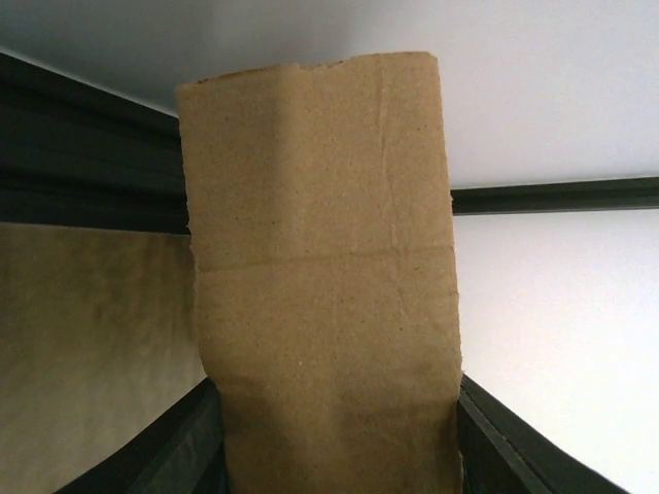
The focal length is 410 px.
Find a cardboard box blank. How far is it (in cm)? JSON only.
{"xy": [316, 177], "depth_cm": 7.5}
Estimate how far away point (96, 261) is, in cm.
13.5
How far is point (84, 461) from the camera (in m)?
0.132
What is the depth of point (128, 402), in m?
0.145
